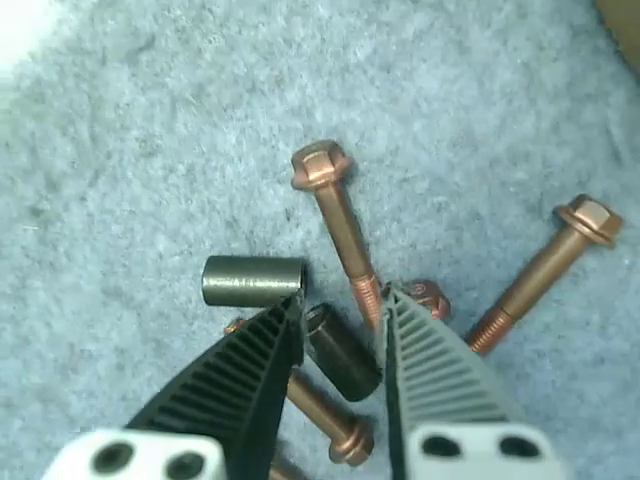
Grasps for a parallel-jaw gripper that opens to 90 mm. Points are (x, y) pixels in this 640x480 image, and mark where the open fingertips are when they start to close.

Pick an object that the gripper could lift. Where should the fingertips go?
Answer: [[497, 240], [587, 291]]

